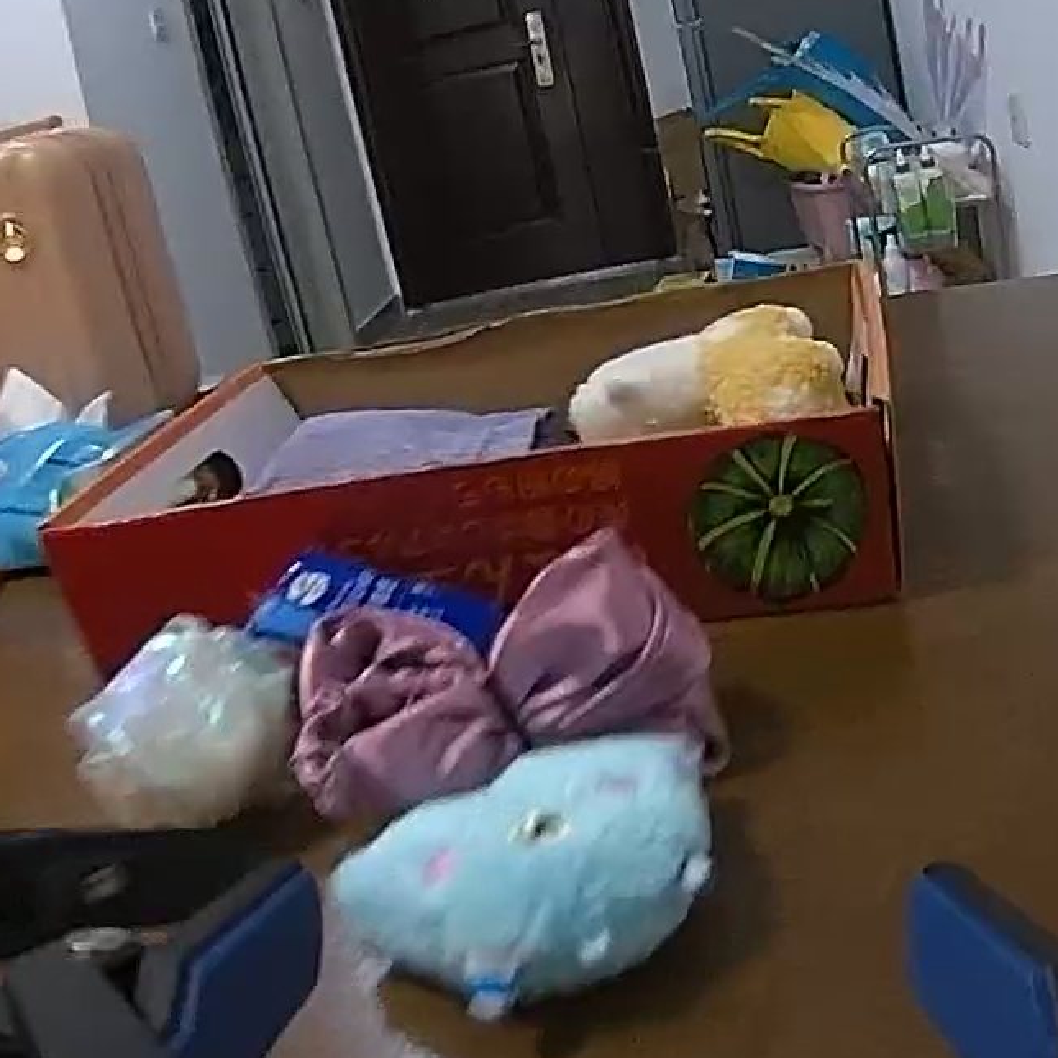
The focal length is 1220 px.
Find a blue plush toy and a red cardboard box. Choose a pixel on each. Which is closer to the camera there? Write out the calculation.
Blue plush toy: pixel (545, 881), depth ≈ 25.6 cm
Red cardboard box: pixel (755, 517), depth ≈ 39.7 cm
Compare the depths: 25.6 < 39.7
Closer to the camera: blue plush toy
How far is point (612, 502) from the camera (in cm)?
40.2
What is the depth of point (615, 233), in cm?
485.2
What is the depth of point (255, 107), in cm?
382.2
